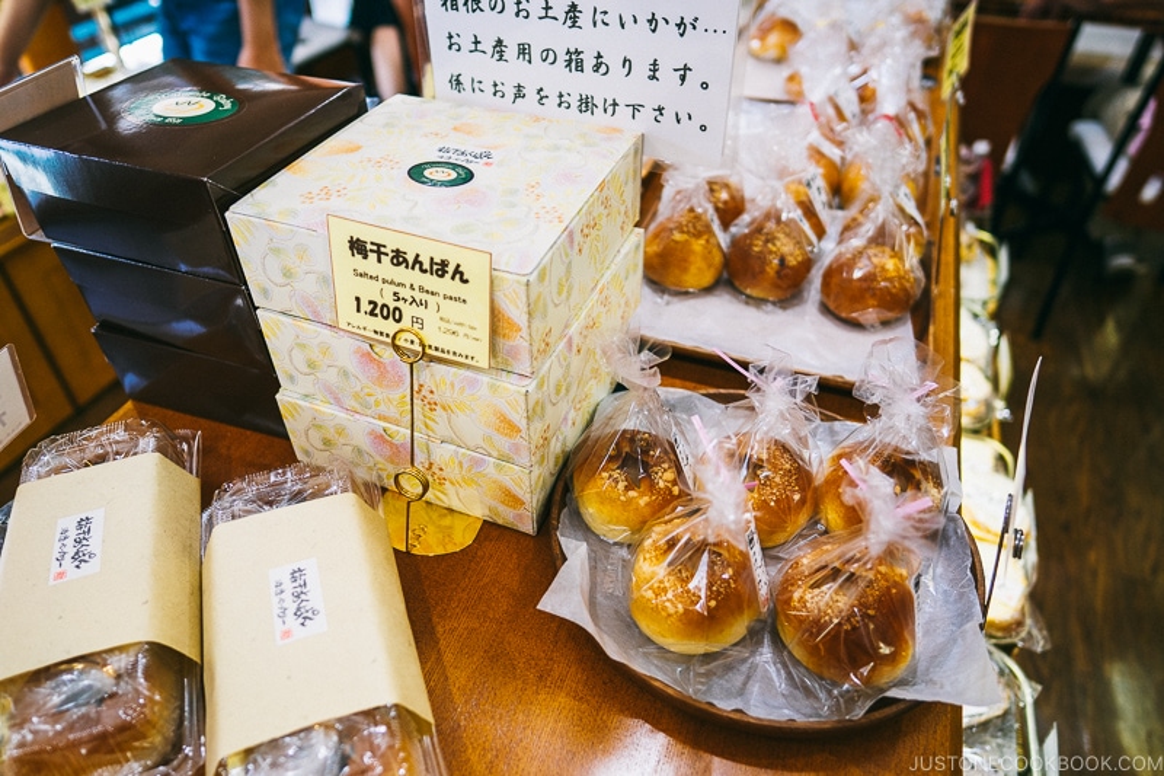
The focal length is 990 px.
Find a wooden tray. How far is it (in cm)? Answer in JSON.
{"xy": [742, 718], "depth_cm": 57.9}
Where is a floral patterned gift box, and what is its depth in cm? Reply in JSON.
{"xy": [486, 211], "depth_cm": 61.7}
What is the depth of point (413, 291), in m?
0.605
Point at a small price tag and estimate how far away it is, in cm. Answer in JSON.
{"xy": [412, 290], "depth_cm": 60.5}
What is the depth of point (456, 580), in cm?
68.9
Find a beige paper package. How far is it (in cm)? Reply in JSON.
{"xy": [307, 631], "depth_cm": 55.1}
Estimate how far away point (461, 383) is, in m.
0.629
